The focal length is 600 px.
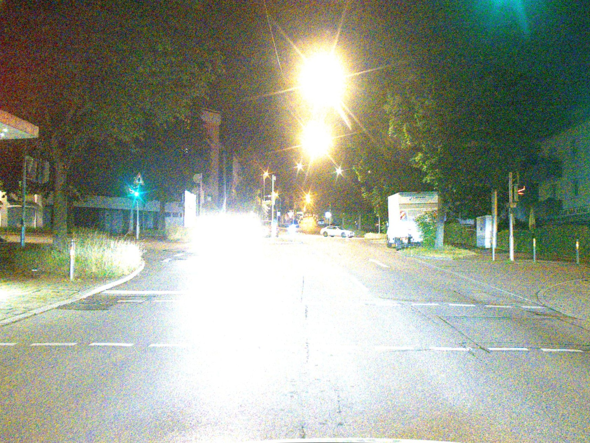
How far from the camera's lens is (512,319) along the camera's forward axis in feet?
31.3

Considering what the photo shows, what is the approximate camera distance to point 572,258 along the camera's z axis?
79.0 feet

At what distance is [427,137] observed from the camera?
88.0 feet

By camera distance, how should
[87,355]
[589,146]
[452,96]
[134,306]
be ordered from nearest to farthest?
[87,355] → [134,306] → [452,96] → [589,146]

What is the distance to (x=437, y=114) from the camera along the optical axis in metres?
25.1

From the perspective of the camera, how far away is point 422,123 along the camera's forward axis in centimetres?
2599

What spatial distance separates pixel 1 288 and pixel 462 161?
1933 centimetres

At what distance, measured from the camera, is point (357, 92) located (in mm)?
43175

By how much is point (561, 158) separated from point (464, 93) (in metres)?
22.6

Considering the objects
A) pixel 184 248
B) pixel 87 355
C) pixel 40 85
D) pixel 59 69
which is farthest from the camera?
pixel 184 248

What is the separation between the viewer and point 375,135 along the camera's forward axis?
4307cm

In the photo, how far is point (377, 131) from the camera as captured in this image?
42910 mm

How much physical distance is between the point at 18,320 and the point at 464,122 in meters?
20.4

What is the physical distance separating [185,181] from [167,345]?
142 feet

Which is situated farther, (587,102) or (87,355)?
(587,102)

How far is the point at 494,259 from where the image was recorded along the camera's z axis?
23.3 meters

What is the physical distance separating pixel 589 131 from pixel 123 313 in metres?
37.4

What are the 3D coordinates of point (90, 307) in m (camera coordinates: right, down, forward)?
(-3.61, 1.45, 10.72)

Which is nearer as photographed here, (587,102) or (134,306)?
(134,306)

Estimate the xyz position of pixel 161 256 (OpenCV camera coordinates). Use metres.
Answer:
(-5.37, 1.33, 24.24)

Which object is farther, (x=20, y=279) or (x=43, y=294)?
(x=20, y=279)

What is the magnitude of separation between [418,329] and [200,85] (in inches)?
542

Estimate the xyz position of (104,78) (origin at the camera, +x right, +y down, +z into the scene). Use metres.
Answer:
(-5.76, -4.11, 18.27)
